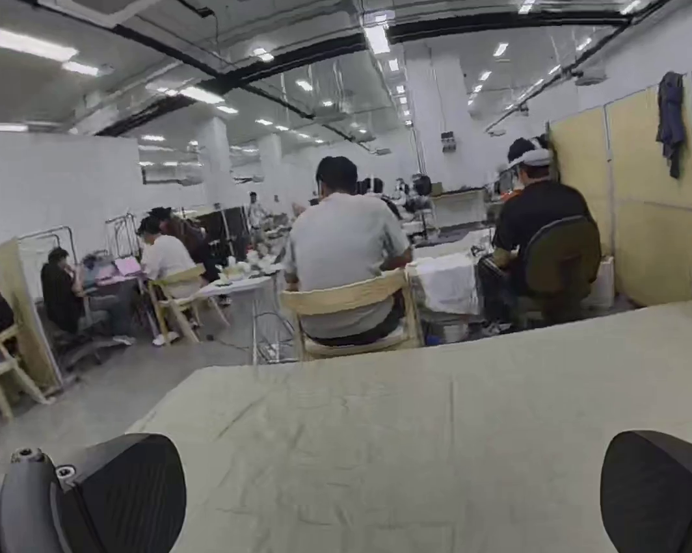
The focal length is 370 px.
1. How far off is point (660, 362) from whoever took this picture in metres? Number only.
0.7
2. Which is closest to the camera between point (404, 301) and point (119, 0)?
point (404, 301)
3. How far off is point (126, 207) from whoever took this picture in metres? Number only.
5.8
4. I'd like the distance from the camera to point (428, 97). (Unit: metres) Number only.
6.1
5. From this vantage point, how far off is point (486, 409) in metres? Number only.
0.8
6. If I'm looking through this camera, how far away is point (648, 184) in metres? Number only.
1.6
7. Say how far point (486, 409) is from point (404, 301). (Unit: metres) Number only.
0.8
